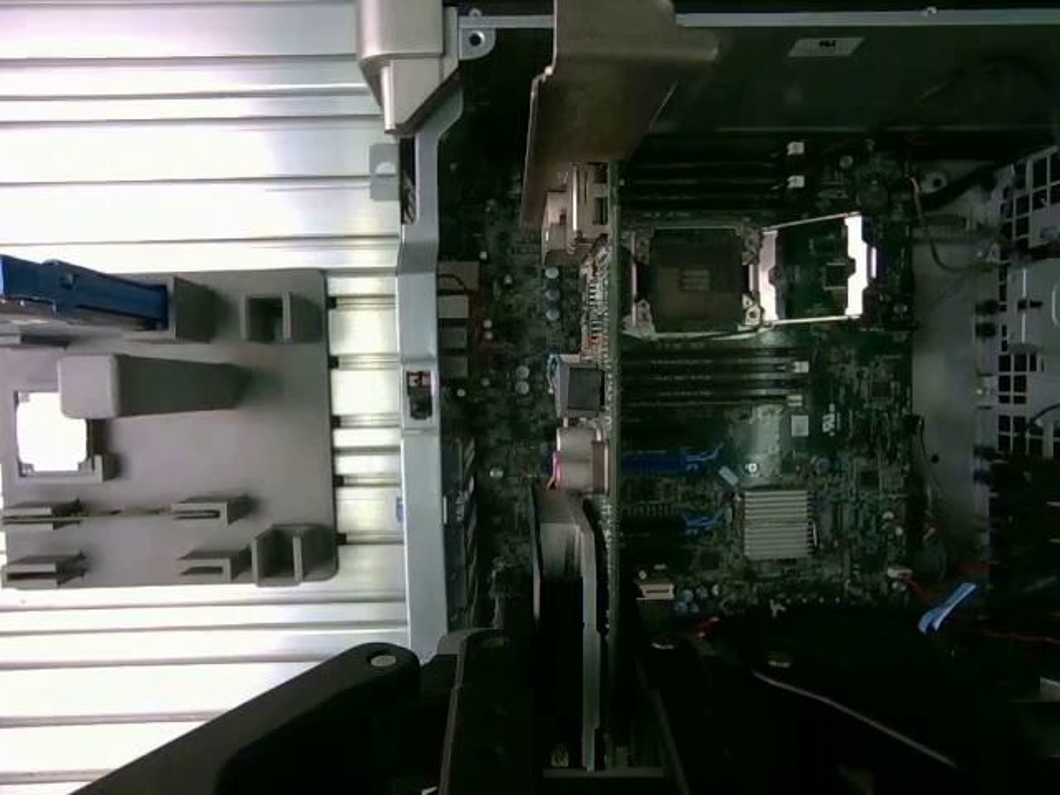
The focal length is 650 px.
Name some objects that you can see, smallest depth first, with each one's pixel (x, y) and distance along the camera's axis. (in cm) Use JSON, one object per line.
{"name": "blue plastic part", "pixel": [68, 289], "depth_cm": 30.5}
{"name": "blue plastic part", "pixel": [933, 618], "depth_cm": 33.5}
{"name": "blue plastic part", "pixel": [694, 524], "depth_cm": 41.7}
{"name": "blue plastic part", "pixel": [633, 462], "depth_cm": 42.0}
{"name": "silver heatsink", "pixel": [777, 525], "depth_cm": 42.2}
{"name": "green motherboard", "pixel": [770, 466], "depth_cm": 42.3}

